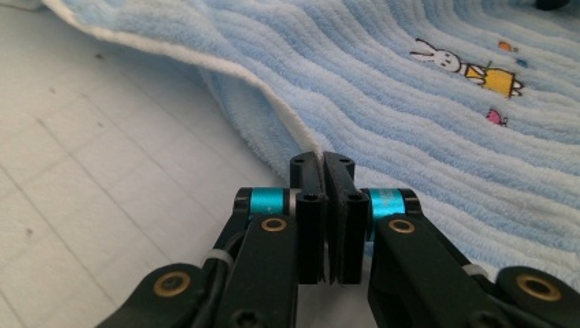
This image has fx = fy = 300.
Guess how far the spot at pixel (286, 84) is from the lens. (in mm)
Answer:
Roughly 142mm from the viewpoint.
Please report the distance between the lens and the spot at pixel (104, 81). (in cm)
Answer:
13.9cm, roughly.
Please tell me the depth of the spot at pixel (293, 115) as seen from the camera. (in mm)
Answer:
About 106mm.
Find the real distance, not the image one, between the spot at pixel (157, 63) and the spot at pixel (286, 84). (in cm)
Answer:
6.6cm
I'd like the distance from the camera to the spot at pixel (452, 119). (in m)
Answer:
Somewhere near 0.141m.
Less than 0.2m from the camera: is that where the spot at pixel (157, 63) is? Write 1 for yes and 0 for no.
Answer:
1
